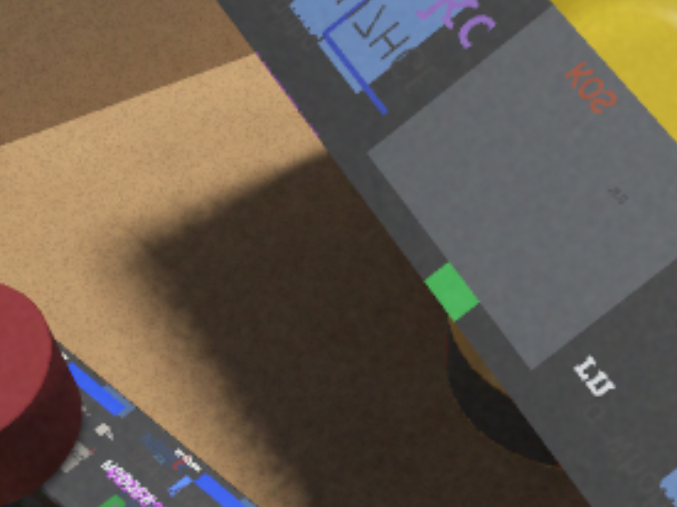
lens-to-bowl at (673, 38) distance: 591 mm.
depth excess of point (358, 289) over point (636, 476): 281 mm.
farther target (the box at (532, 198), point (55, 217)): Point (55, 217).
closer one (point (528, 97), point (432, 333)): Point (528, 97).
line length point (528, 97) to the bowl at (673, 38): 231 mm.
